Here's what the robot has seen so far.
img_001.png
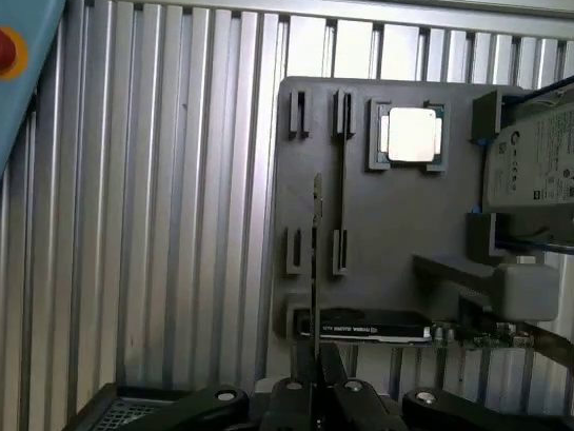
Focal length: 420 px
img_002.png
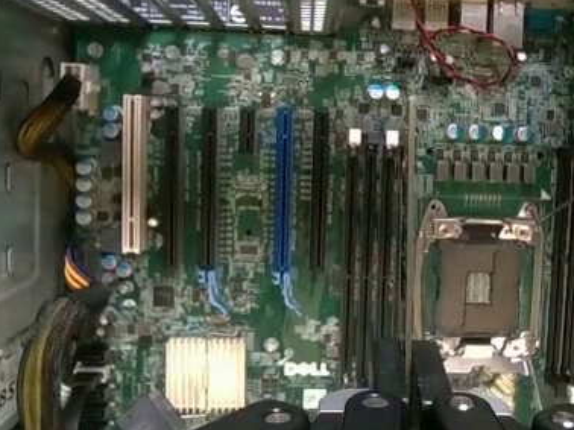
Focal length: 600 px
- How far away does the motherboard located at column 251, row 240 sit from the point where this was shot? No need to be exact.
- 0.35 m
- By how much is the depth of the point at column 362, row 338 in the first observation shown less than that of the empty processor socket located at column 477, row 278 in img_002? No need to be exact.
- 0.07 m
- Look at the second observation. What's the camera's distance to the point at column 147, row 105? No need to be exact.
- 0.34 m
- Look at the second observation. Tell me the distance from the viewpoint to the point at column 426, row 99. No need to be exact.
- 0.33 m
